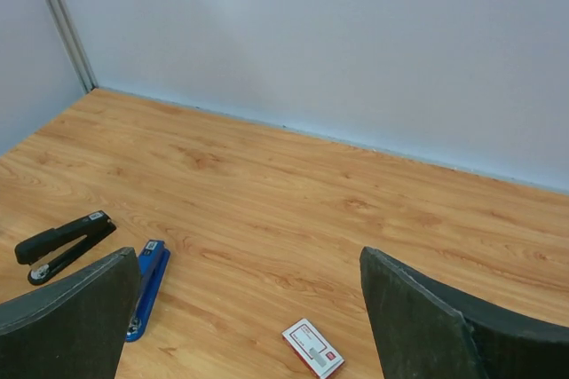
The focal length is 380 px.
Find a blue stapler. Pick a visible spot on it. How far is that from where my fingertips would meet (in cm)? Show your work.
Where the fingertips would meet: pixel (235, 257), depth ~ 14.9 cm
Blue stapler: pixel (154, 256), depth ~ 55.4 cm
Forward = object depth - fingertip depth = 55.4 - 14.9 = 40.5 cm
Right of the fingertips ~ -13.5 cm
Down from the fingertips ~ 4.9 cm
Straight-line distance = sqrt(forward**2 + right**2 + down**2) = sqrt(40.5**2 + (-13.5)**2 + 4.9**2) = 43.0 cm
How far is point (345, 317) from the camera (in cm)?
51.0
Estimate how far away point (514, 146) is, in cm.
63.9
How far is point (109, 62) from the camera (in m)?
0.957
